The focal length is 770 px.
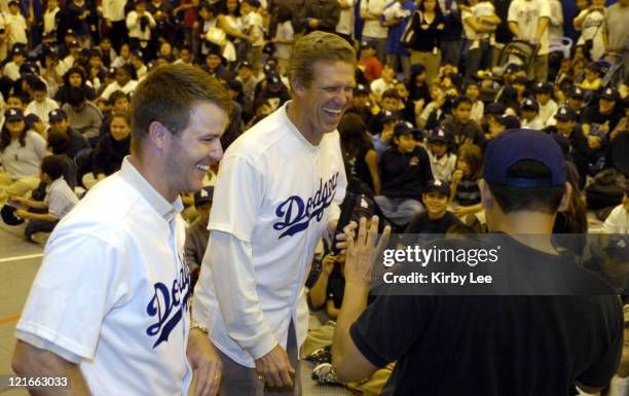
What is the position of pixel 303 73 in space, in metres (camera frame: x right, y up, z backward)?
(-0.05, 0.54, -3.30)

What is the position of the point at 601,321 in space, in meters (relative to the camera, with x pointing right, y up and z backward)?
(0.83, -0.36, -2.22)

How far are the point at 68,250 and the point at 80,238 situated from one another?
0.15 ft

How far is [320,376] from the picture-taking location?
5500 mm

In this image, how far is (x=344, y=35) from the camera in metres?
15.8

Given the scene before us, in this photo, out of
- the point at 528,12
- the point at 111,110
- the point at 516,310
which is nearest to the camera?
the point at 516,310

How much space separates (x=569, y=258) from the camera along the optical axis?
2.31m

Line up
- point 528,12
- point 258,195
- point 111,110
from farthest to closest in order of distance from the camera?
point 528,12 > point 111,110 > point 258,195

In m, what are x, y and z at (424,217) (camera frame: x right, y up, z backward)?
(1.06, -0.19, -7.35)

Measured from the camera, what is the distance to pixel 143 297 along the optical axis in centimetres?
220

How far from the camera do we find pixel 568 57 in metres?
15.4

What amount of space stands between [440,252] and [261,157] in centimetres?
108

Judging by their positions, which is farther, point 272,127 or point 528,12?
point 528,12

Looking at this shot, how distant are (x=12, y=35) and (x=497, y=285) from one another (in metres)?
17.4

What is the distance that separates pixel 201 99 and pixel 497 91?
11.8 meters

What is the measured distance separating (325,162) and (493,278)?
152 centimetres

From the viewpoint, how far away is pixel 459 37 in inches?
598

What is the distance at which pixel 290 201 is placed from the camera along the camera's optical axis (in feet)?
10.5

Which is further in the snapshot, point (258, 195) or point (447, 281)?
point (258, 195)

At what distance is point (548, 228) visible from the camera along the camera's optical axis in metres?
2.20

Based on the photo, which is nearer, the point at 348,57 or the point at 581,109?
the point at 348,57

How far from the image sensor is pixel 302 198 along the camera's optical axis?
10.8 feet

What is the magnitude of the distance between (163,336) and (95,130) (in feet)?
32.5
